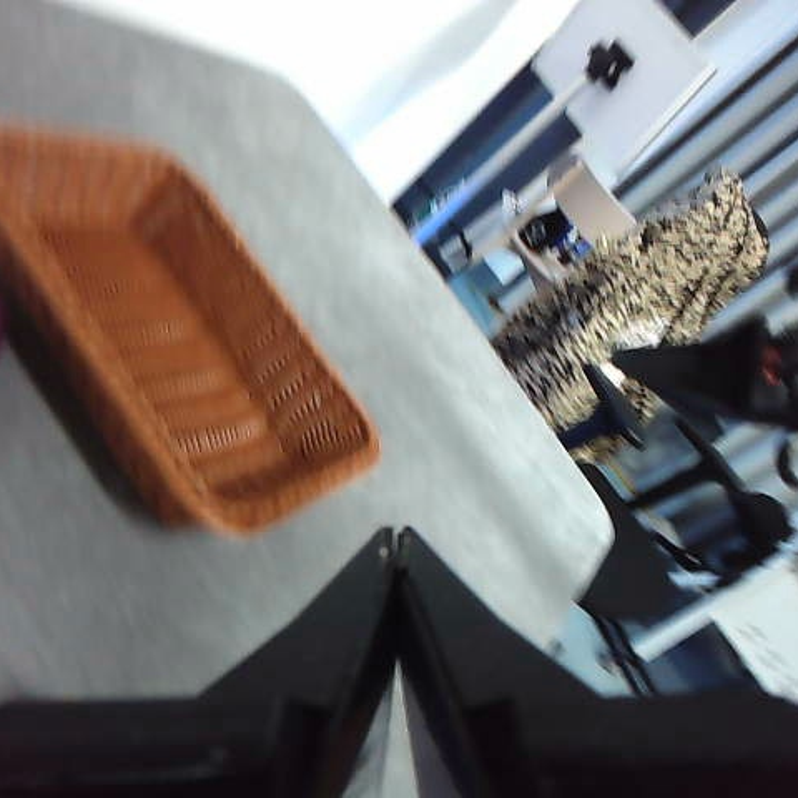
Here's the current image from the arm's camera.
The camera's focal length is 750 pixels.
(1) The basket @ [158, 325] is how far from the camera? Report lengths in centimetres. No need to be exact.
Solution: 53 centimetres
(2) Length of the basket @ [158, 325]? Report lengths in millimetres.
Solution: 279 millimetres
